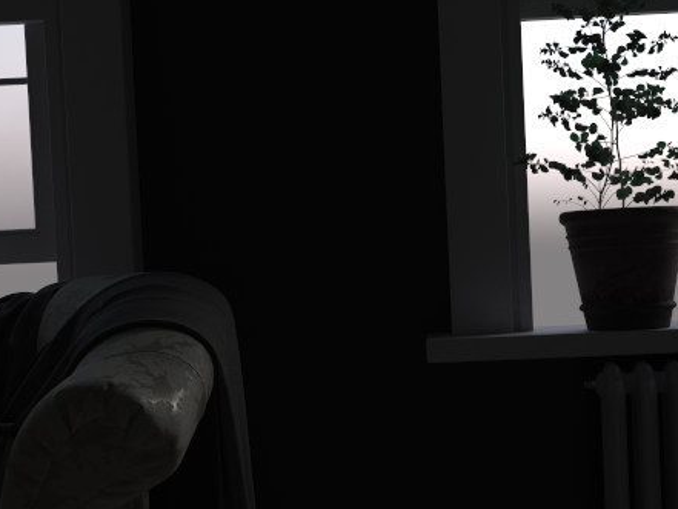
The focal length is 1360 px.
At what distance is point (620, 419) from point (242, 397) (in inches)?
44.5

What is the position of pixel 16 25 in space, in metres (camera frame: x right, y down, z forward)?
(-0.98, -0.69, 4.20)

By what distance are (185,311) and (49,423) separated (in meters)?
0.50

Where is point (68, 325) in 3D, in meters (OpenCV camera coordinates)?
(-0.63, 0.17, 3.20)

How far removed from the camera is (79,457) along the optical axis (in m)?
2.50

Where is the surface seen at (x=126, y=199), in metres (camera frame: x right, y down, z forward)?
(-0.63, -0.16, 4.06)

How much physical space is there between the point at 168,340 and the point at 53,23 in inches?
65.6

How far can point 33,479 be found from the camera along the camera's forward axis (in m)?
2.52

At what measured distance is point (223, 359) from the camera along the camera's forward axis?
9.46 ft

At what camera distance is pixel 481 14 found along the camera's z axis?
3985 millimetres

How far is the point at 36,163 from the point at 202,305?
1.37 m

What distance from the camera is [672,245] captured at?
12.5 feet

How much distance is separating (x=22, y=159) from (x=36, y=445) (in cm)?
184

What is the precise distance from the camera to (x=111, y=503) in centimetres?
251

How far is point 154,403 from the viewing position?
251cm

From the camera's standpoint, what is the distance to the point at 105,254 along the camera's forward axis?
4.06 metres

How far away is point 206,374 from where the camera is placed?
9.04 feet

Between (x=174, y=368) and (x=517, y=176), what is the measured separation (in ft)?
5.41
